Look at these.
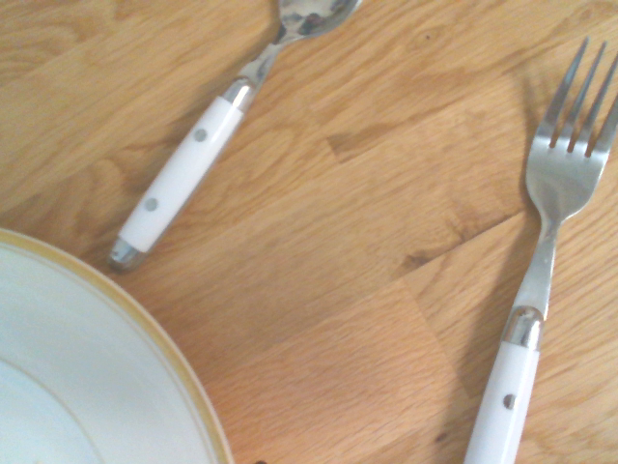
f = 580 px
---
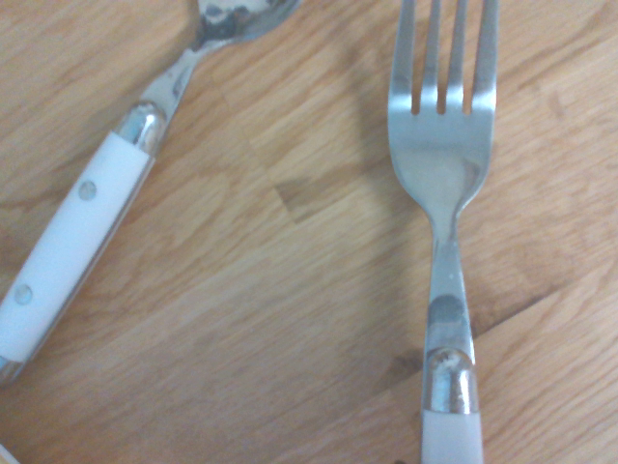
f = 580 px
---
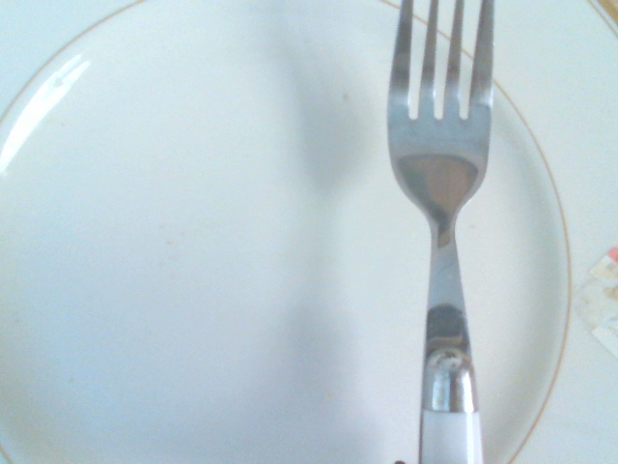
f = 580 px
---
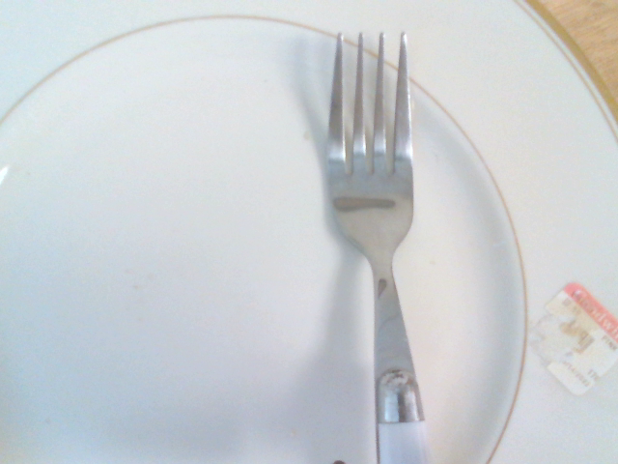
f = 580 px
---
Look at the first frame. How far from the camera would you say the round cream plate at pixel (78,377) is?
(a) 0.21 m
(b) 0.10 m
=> (a) 0.21 m
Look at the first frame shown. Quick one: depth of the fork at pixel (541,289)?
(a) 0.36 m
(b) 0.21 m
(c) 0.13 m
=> (b) 0.21 m
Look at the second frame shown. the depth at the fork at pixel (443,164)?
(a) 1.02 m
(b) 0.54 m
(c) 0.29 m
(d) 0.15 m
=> (d) 0.15 m
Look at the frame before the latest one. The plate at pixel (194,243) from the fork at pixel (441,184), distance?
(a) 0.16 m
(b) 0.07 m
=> (b) 0.07 m
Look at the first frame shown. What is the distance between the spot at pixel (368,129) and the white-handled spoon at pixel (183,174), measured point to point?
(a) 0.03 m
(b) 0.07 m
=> (b) 0.07 m
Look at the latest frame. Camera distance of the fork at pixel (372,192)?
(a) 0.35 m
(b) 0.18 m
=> (b) 0.18 m
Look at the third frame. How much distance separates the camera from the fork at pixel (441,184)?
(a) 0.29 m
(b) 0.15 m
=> (b) 0.15 m
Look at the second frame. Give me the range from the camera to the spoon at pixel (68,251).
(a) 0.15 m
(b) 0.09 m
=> (a) 0.15 m
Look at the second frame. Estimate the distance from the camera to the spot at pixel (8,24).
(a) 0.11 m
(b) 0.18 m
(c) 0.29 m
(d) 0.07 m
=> (b) 0.18 m
